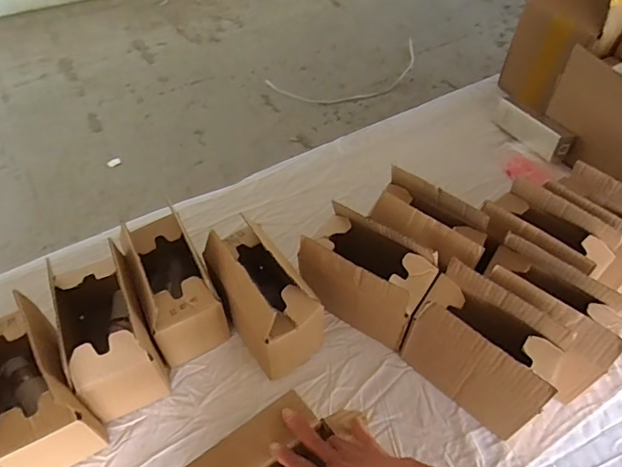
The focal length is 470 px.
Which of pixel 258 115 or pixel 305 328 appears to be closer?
pixel 305 328

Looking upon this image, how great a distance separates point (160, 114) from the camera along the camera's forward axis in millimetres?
2342

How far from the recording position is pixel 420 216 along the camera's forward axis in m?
0.677

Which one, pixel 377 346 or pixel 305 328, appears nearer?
pixel 305 328

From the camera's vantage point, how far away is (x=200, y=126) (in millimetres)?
2286

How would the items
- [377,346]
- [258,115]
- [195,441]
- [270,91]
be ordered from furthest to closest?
[270,91]
[258,115]
[377,346]
[195,441]

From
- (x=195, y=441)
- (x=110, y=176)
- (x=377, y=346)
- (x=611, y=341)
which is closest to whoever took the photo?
(x=611, y=341)

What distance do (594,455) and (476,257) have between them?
1.027ft

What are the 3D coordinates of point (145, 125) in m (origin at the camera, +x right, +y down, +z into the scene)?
(-0.805, -0.525, 2.280)

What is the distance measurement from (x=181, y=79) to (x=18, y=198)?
105.7 centimetres

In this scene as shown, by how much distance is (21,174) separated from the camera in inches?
77.35

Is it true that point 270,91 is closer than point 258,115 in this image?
No

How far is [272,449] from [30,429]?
0.274m

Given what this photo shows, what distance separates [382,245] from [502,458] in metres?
0.324

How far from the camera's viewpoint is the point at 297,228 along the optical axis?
35.94 inches

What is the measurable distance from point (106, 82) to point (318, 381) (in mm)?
2397

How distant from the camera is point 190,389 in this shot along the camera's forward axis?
26.60 inches

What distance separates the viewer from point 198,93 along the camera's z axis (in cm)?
245.7

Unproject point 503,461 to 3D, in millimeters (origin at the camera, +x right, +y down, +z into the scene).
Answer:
(257, 304, 619)

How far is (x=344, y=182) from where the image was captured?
0.971 m

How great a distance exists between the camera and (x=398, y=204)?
696 millimetres

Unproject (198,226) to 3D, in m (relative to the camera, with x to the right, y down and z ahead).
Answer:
(-0.210, -0.012, 0.877)

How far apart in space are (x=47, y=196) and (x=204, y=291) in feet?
5.177
